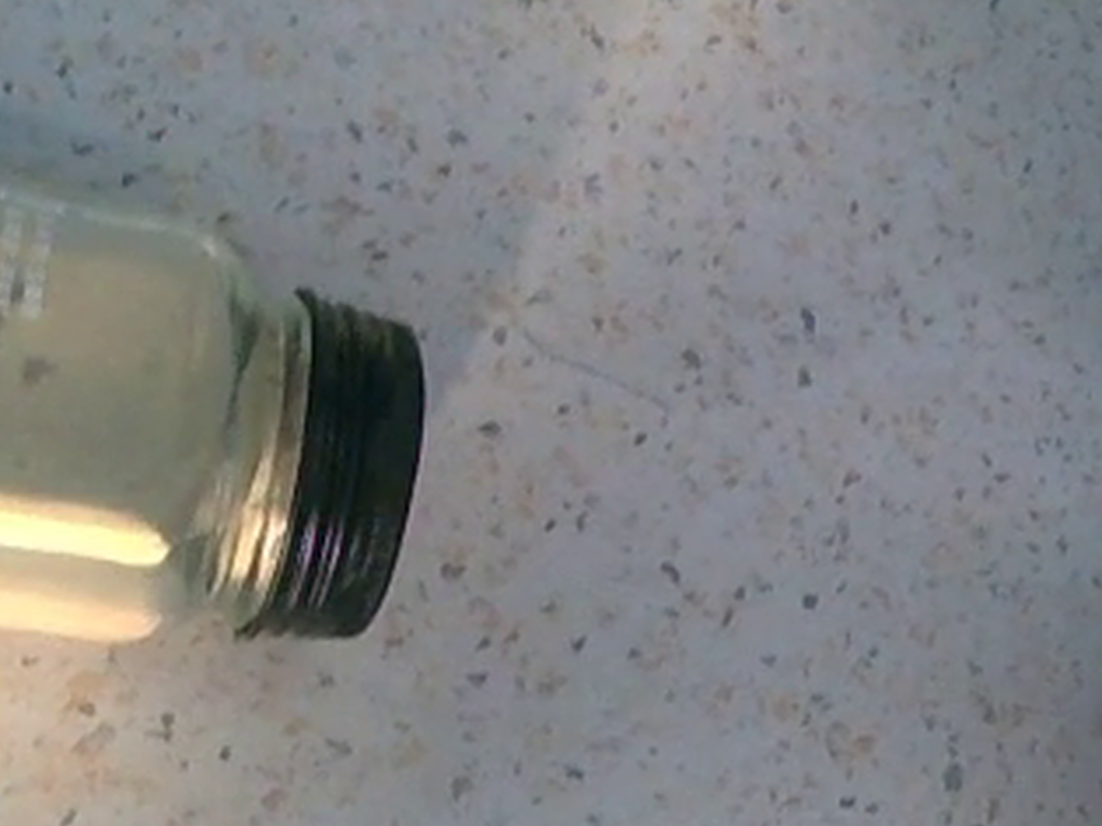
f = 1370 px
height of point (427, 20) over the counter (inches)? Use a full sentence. Measured up from the counter, point (427, 20) is at 0.0 inches.
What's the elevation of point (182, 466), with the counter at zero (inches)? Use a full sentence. Point (182, 466) is 1.7 inches above the counter.
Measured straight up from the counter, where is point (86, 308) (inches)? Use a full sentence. Measured up from the counter, point (86, 308) is at 1.7 inches.
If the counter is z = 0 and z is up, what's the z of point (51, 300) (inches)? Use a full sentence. Measured up from the counter, point (51, 300) is at 1.7 inches.
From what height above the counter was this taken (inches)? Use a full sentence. The lens's height over the counter is 7.3 inches.
